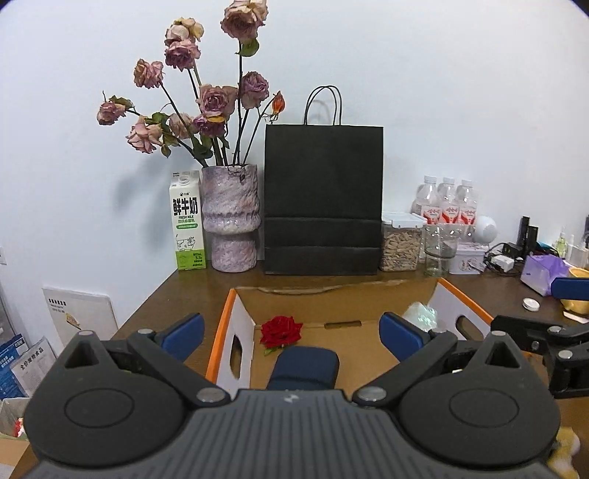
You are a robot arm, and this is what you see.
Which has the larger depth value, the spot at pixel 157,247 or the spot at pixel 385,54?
the spot at pixel 157,247

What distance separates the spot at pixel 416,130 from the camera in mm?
~623 mm

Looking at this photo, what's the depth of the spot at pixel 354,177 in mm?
~558 mm

